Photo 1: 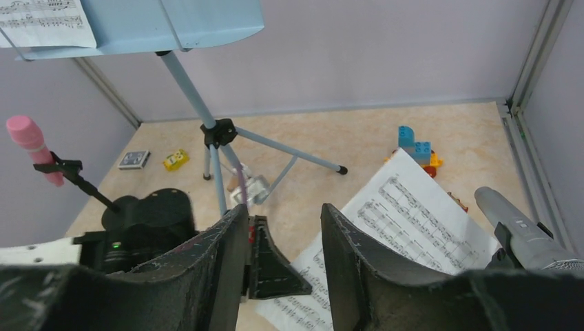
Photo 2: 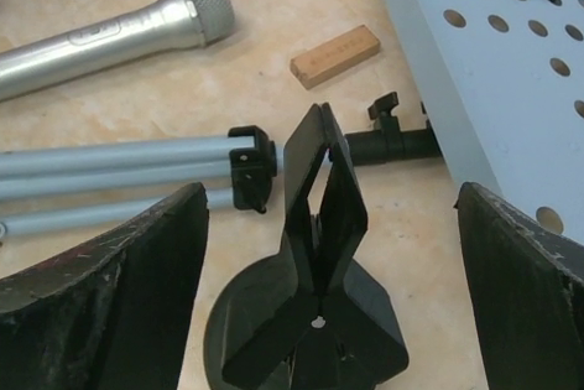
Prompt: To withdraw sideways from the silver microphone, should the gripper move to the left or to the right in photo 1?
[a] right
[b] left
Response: [b] left

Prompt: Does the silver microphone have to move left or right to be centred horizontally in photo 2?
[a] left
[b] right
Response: [b] right

